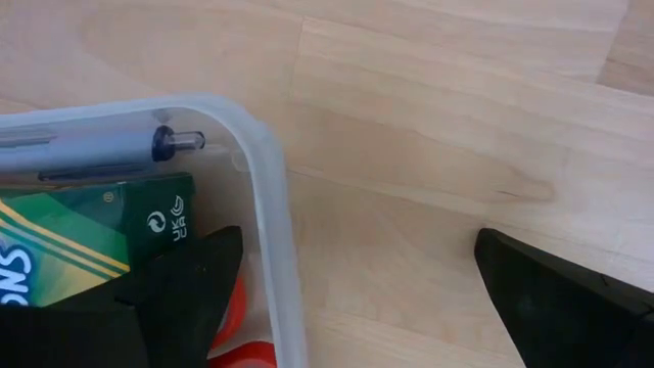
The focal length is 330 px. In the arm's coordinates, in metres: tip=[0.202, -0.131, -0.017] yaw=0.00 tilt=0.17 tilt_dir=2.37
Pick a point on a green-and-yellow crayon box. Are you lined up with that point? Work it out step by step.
Green-and-yellow crayon box: pixel (93, 235)
Where the gripper would land: (360, 245)
Gap right in the image ≈ -0.052 m
Gap up in the image ≈ 0.019 m
Image right, in the arm's axes = (cos(yaw), sin(yaw)) = (cos(0.00), sin(0.00)) = (1.000, 0.000)
Image up, in the arm's axes = (-sin(yaw), cos(yaw)) = (0.000, 1.000)
Move = gap right * image right + gap up * image up = -0.052 * (1.000, 0.000) + 0.019 * (0.000, 1.000) = (-0.052, 0.019) m
Goal = tip + move = (0.202, -0.131) + (-0.052, 0.019) = (0.150, -0.112) m
Distance to move = sqrt((-0.052)^2 + 0.019^2) = 0.055 m
Lined up (within 0.02 m)? 0.055 >= 0.02, so no
